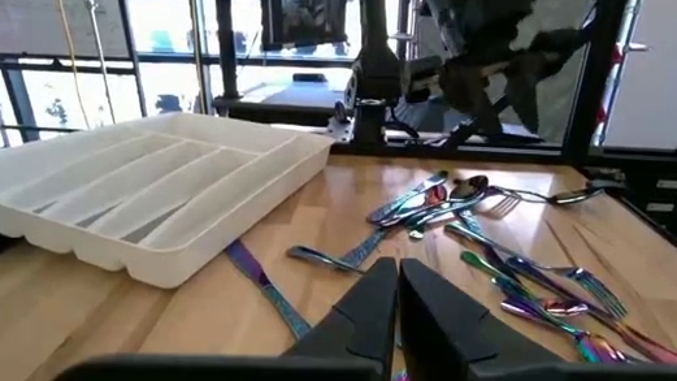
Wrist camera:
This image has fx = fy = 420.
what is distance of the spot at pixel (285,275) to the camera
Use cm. 41.5
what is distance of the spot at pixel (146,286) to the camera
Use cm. 39.4
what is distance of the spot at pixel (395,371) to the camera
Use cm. 29.8
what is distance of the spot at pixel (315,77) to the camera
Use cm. 168.3
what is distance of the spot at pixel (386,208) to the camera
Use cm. 54.6
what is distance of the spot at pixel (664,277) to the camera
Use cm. 41.9
